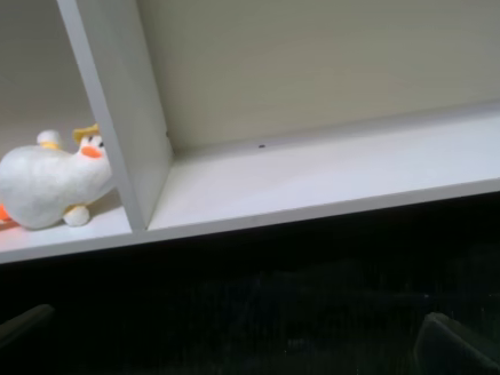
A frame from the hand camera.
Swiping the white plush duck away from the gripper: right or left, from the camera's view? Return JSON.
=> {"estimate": "left"}
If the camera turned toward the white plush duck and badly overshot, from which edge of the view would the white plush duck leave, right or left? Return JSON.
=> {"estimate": "right"}
